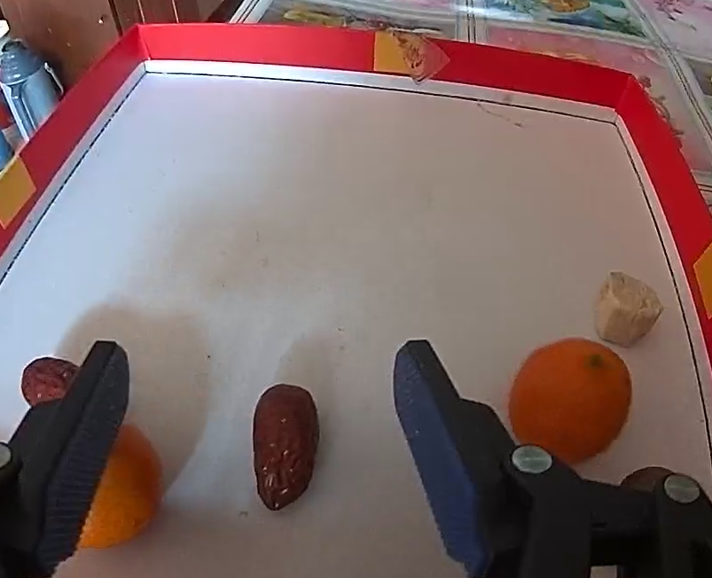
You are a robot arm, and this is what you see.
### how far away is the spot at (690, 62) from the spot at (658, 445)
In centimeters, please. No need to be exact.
Looks like 28 centimeters.

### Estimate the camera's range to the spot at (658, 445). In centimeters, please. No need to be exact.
14 centimeters.

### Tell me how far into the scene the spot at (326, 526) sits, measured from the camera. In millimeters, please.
125 millimeters, roughly.

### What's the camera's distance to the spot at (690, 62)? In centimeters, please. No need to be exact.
29 centimeters.

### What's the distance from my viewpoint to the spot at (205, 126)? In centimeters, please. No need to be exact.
The spot at (205, 126) sits about 22 centimeters away.

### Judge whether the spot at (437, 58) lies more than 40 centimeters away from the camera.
No.

